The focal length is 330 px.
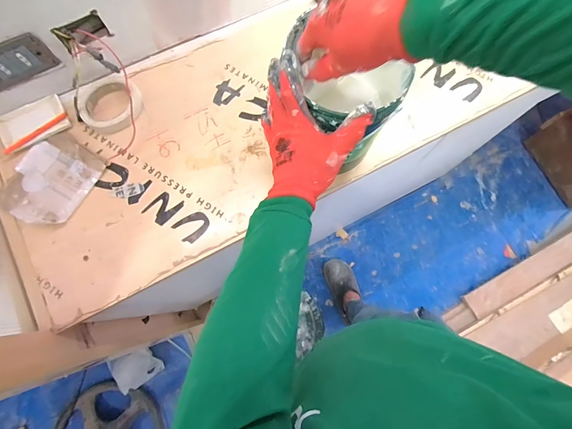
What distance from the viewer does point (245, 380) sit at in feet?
0.920

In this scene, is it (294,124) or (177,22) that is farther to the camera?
(177,22)

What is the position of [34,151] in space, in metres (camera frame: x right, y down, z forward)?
(-0.471, -0.118, 0.612)

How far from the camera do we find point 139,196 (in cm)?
59.6

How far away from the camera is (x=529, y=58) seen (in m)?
0.239

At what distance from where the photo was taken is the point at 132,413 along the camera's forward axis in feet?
4.167

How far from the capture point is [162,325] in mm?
1337

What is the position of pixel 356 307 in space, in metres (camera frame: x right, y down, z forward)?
(0.267, 0.349, 1.221)

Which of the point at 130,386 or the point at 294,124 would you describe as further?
the point at 130,386

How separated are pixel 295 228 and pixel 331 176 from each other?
8.2 centimetres

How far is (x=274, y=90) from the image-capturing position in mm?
413

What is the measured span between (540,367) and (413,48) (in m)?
1.463

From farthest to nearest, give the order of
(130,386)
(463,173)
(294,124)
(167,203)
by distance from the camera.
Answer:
(463,173)
(130,386)
(167,203)
(294,124)

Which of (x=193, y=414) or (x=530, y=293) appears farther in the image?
(x=530, y=293)

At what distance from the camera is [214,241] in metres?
0.578

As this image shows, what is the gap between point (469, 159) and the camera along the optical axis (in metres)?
1.574

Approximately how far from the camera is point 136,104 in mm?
636

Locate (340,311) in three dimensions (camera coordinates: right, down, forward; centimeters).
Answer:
(22.2, 39.1, 131.1)

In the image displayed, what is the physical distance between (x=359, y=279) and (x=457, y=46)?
1244 millimetres

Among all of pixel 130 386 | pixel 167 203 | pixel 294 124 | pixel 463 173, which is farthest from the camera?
pixel 463 173

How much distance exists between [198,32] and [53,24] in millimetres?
250

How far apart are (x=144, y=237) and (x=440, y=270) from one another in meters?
1.275

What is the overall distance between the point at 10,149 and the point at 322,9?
0.622 meters
